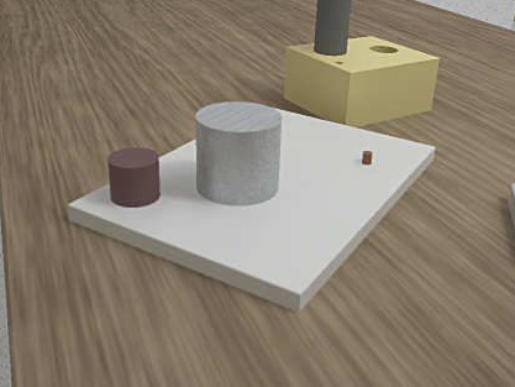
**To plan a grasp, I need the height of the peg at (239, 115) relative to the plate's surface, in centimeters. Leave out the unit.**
4.3

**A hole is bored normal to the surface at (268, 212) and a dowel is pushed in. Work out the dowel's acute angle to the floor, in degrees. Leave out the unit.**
90

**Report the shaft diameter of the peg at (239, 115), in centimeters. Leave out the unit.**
4.7

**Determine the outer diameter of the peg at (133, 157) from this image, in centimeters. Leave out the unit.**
2.7

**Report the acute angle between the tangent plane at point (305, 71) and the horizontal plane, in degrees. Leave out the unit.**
90

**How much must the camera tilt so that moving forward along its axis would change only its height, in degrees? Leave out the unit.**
62

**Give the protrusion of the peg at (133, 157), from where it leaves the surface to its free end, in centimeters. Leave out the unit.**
2.3

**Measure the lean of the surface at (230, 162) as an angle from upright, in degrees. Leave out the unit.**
0

